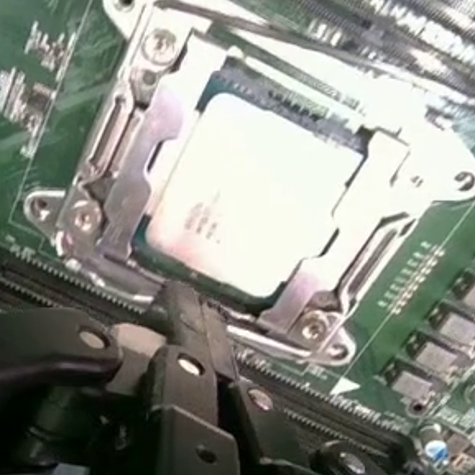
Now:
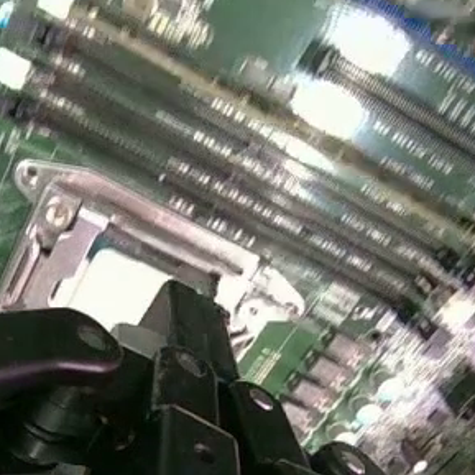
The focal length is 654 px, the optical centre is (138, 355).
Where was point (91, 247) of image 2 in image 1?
[202, 94]
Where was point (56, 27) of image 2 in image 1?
out of view
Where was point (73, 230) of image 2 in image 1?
[179, 71]
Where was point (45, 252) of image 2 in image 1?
[141, 105]
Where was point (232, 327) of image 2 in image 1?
[386, 207]
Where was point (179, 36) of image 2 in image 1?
out of view
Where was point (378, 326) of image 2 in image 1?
out of view
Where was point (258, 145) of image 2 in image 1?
out of view
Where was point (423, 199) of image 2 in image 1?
out of view
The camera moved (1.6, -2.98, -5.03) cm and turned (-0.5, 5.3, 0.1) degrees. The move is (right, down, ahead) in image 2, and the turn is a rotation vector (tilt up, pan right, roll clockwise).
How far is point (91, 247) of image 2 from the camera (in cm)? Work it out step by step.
Same point in image 1: (202, 94)
Lens distortion: small
Without the rotation = (202, 94) rotated by (0.5, -5.3, -0.1) degrees = (141, 89)
Parallax in y = 89 - 247 = -158 px
Pixels from centre = 89 - 355 = -266 px
Depth = (focal length * move down - pixels from centre * move ahead) / parallax = (654 * (-2.98) - (-266) * (-5.03)) / (-158) = (-1948.92 - 1337.98) / (-158) = -3286.9 / (-158) = 20.8 cm
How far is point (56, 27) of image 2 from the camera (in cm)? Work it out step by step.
Same point in image 1: out of view, so can't triangulate
Depth by eye ~ 17.0 cm
